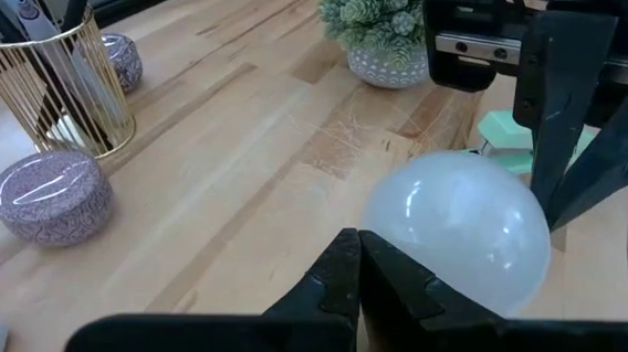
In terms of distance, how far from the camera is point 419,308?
0.060 m

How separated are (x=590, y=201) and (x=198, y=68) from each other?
0.353 metres

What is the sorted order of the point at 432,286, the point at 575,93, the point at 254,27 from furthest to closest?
the point at 254,27 → the point at 575,93 → the point at 432,286

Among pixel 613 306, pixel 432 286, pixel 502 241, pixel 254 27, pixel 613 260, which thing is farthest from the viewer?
pixel 254 27

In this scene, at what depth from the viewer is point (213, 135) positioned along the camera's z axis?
0.308m

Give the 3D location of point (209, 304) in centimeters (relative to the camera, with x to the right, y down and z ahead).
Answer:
(-6.2, 7.6, 20.9)

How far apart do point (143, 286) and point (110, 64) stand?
16.9cm

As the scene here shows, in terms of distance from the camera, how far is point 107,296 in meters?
0.207

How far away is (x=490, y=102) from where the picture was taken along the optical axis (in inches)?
15.01

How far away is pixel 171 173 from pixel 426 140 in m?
0.220

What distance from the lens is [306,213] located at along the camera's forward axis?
0.851 ft

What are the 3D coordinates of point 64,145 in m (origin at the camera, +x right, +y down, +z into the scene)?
(-0.190, -0.024, 0.271)

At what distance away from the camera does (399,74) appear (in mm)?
346

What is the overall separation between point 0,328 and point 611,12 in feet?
1.077

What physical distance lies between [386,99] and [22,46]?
0.290 meters

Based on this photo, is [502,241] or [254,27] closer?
[502,241]

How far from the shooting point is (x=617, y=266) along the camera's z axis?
25.2 cm

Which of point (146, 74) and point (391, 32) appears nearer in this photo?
point (391, 32)

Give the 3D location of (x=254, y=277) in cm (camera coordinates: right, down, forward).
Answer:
(-3.7, 6.4, 22.2)

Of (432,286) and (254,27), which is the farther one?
(254,27)

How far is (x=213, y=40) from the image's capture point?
0.419 metres

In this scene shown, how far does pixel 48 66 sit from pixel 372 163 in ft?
0.775

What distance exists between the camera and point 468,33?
0.188m
